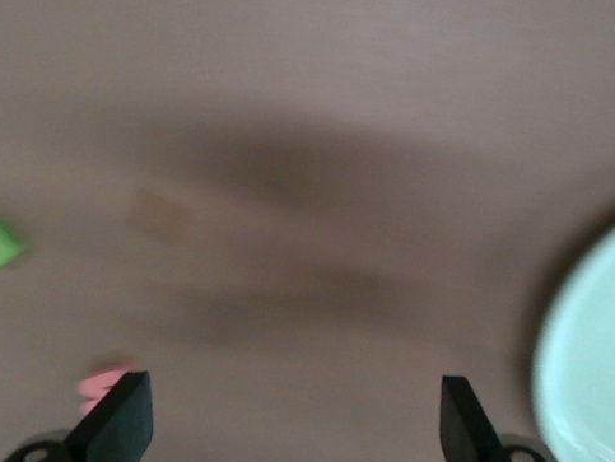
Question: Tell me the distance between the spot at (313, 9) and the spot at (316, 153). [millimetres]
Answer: 67 mm

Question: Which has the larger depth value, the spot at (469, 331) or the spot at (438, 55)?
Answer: The spot at (469, 331)

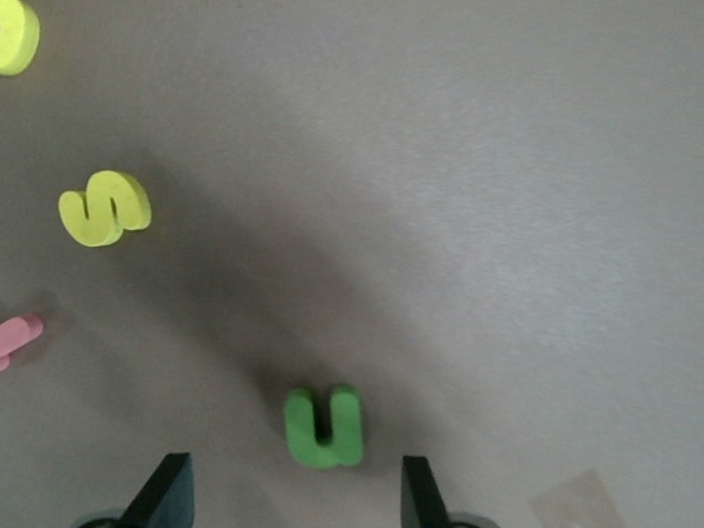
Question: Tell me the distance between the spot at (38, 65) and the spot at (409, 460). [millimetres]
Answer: 162 mm

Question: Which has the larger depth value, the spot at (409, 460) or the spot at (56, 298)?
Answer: The spot at (56, 298)

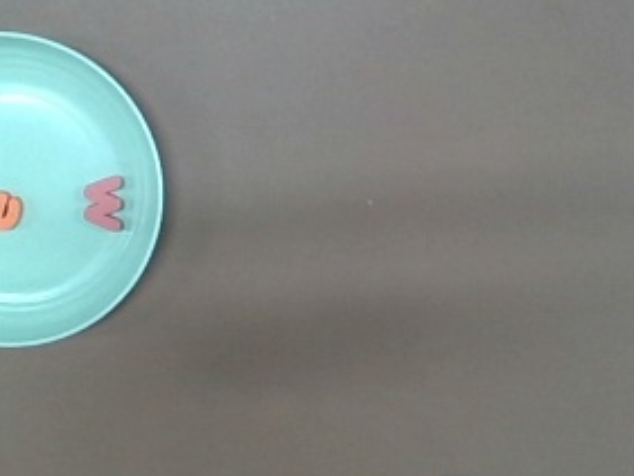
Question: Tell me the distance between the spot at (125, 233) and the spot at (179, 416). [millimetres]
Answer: 131 mm

